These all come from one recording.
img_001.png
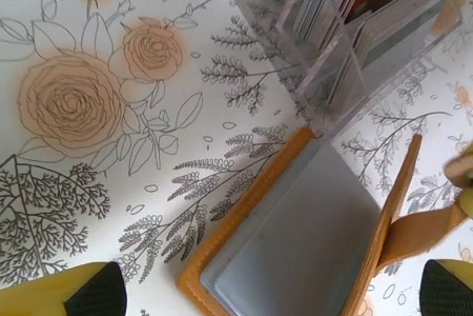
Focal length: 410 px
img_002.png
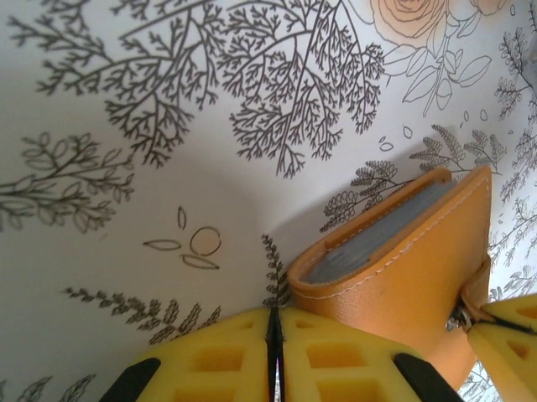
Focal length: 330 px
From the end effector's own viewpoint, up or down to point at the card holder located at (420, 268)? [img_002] up
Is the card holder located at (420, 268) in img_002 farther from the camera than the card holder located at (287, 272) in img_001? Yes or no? no
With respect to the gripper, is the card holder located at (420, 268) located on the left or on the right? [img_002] right
